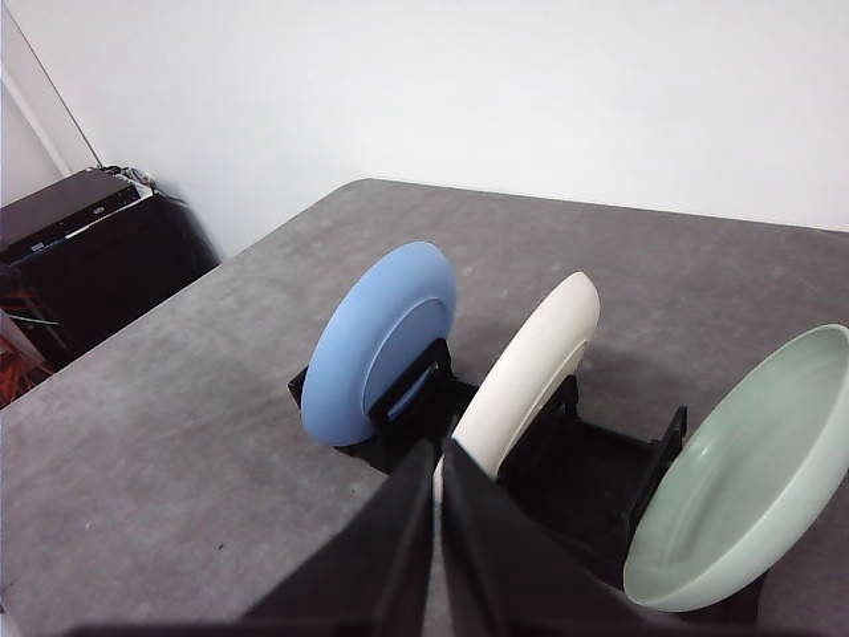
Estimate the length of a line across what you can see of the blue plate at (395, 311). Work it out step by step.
True span ≈ 18.7 cm
Opposite edges: (309, 433), (442, 254)
Apparent span = √((442 − 309)² + (433 − 254)²) = 223 px
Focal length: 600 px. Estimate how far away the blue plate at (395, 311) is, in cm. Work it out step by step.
Depth = focal length × true span ÷ apparent span = 600 × 18.7 ÷ 223 = 50.3 cm
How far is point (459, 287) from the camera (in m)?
0.77
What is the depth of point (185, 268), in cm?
184.6
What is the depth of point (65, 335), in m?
1.60
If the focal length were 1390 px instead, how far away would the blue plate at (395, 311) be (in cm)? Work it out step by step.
Depth = focal length × true span ÷ apparent span = 1390 × 18.7 ÷ 223 = 116.6 cm
